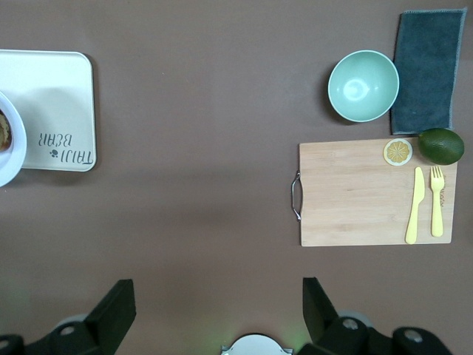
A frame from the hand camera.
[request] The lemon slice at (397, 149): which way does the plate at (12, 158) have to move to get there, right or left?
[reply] right
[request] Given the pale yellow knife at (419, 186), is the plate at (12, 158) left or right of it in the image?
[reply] left
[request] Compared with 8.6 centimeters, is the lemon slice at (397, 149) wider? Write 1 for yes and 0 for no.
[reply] 0
